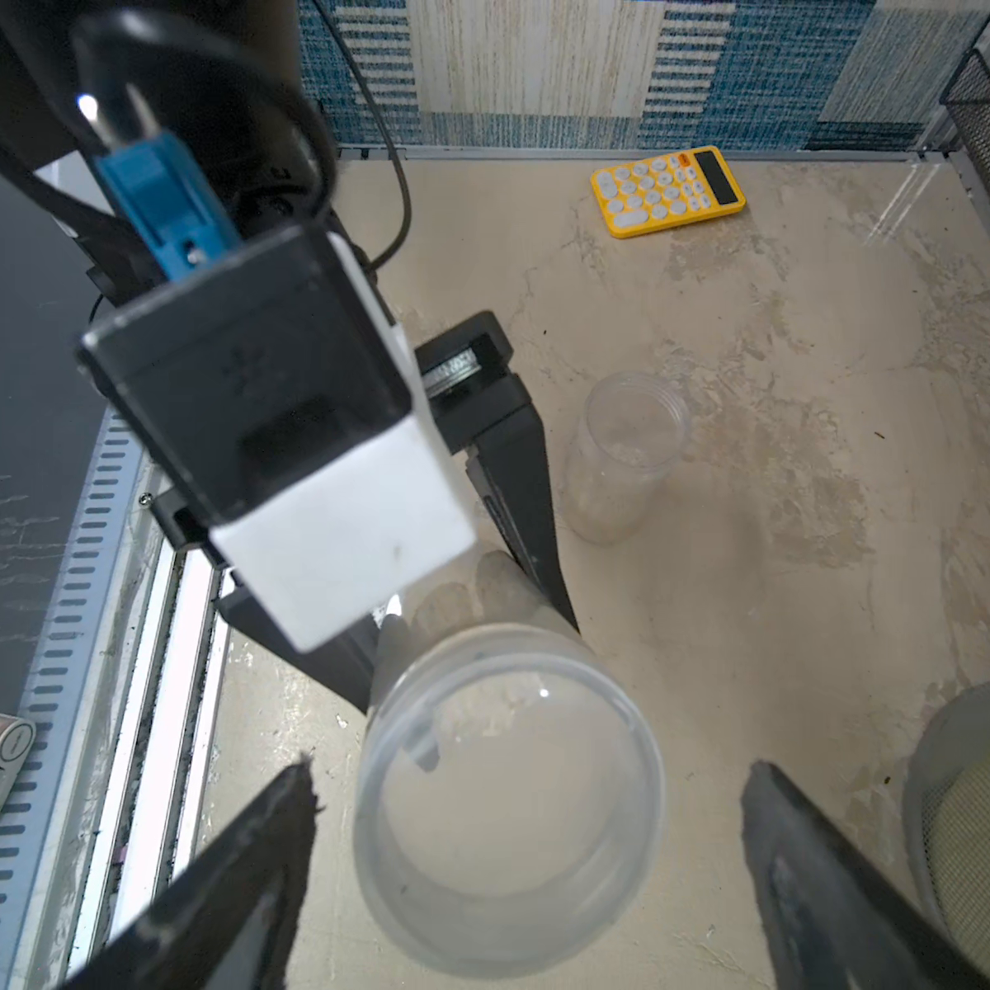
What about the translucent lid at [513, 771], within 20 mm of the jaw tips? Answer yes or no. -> yes
